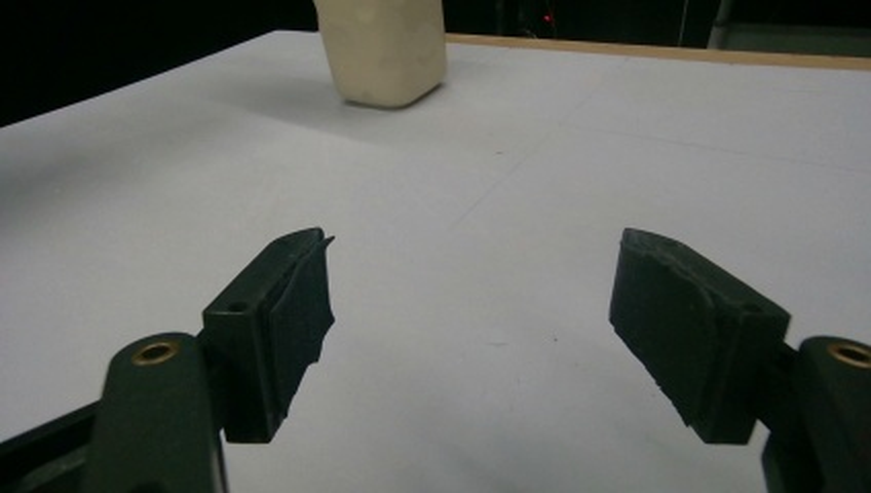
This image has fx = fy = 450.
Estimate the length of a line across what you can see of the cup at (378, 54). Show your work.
True size ≈ 9.4 cm
Endpoints: (327, 54), (444, 54)
Size in pixels = 444 - 327 = 117 px
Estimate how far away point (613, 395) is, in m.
0.150
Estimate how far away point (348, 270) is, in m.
0.216
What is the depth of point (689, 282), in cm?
7.7
